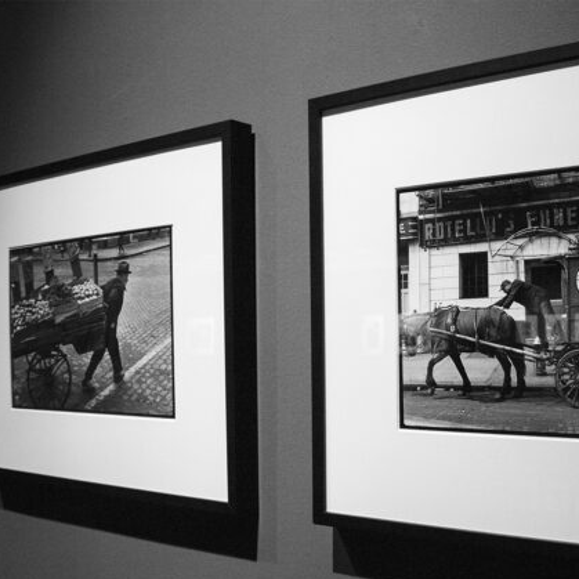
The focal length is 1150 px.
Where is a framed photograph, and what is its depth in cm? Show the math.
Location: (120, 318)
Edges: (118, 489), (126, 147)
Span in pixels = √((126 − 118)² + (489 − 147)²) = 342 px
Real span ≈ 43.0 cm
Distance from the camera = focal length × real span ÷ span in pixels = 1150 × 43.0 ÷ 342 = 144.6 cm
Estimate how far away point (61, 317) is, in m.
1.524
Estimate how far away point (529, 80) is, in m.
1.124
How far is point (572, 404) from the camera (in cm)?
110.1
